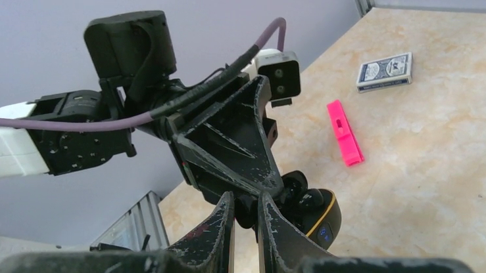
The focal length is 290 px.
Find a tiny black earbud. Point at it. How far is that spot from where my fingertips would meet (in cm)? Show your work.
Where the fingertips would meet: at (249, 198), depth ≈ 14.9 cm
Tiny black earbud: at (311, 200), depth ≈ 17.9 cm
Ahead = object depth − fingertip depth = 17.9 − 14.9 = 3.0 cm
Right of the fingertips ≈ 3.8 cm
Down from the fingertips ≈ 0.5 cm
Total distance = √(ahead² + right² + down²) = √(3.0² + 3.8² + 0.5²) = 4.9 cm
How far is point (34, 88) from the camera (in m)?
0.517
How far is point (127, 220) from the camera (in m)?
0.693
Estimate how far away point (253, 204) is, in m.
0.181
